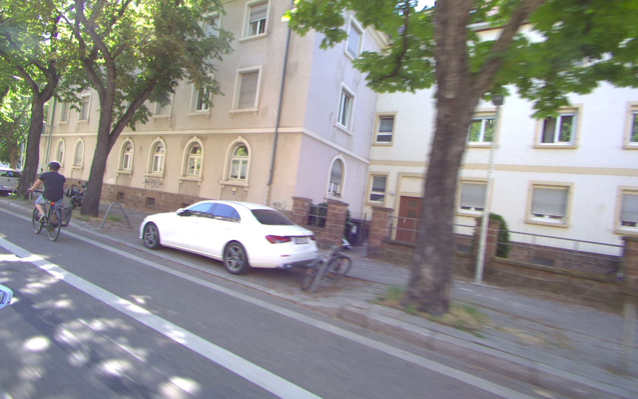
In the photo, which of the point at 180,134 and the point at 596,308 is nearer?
the point at 596,308

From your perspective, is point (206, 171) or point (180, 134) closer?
point (206, 171)

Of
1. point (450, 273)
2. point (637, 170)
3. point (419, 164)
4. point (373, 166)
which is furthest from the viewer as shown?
point (373, 166)

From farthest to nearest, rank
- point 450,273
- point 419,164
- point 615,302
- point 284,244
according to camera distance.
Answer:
point 419,164
point 615,302
point 284,244
point 450,273

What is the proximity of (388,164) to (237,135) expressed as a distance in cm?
750

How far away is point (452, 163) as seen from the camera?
16.5 ft

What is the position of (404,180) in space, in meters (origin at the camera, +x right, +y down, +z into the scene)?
(4.17, -1.31, 16.15)

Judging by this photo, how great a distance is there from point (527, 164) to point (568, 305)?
25.7 feet

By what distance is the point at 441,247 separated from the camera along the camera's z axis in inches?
198

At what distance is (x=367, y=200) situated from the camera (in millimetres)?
17095

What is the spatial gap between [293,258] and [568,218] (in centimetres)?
1173

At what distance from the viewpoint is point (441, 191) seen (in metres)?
5.06

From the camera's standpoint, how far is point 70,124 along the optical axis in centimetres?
2303

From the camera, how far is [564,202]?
12840mm

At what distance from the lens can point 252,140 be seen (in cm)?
1348

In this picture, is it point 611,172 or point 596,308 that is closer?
point 596,308

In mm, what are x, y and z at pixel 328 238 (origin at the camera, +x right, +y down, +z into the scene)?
(269, 1005, 11226)

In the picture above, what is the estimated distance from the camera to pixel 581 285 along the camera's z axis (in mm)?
7556

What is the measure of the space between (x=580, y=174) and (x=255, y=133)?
12733mm

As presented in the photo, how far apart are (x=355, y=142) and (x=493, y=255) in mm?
8808

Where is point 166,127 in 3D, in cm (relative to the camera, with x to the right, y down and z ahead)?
(-790, -401, 1685)

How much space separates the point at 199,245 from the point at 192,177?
9.26 meters

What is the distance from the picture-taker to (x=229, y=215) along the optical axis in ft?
24.0
